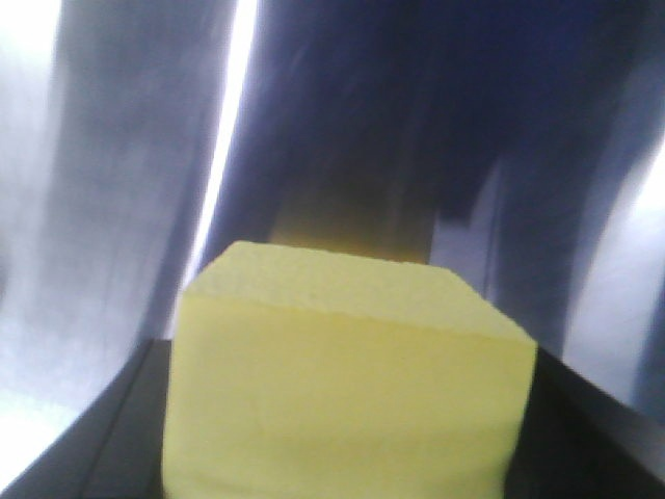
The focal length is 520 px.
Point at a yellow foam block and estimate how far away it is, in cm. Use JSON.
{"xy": [336, 376], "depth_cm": 7.2}
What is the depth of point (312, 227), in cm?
16.6
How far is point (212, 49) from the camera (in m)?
0.153
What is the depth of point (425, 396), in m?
0.073
